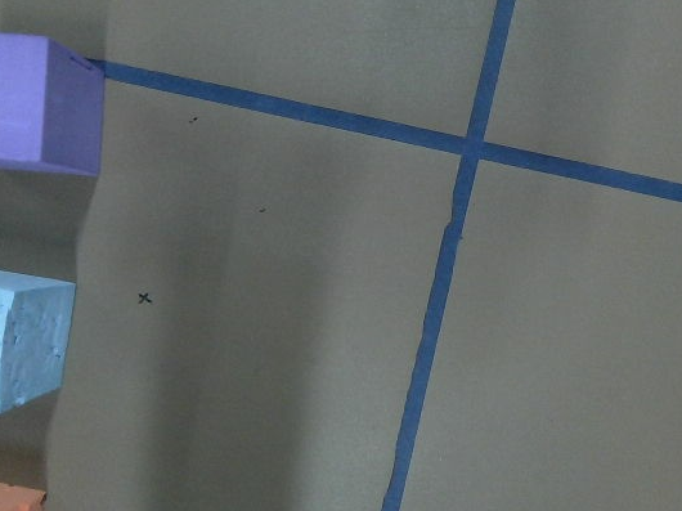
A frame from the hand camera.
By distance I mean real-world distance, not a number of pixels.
Q1. I'm wondering how far point 210,102 is from point 510,200. Tell me briefly.
A1. Somewhere around 17.9 cm.

Q2. I'm wondering how far point 427,264 is from point 376,452. Tell me briefly.
A2. Somewhere around 11.2 cm.

Q3. I'm wondering how far point 103,435 is from point 592,108. Tell me briefly.
A3. Somewhere around 33.7 cm.

Q4. How far away does point 427,264 sit from the point where this was shot? Answer in a sentence.
A4. It's roughly 33.8 cm from the lens.

Q5. Camera distance of point 510,200? Tell me briefly.
A5. Somewhere near 33.4 cm.

Q6. Could you check if point 376,452 is closer to the camera than 80 cm? Yes or no?
A6. Yes

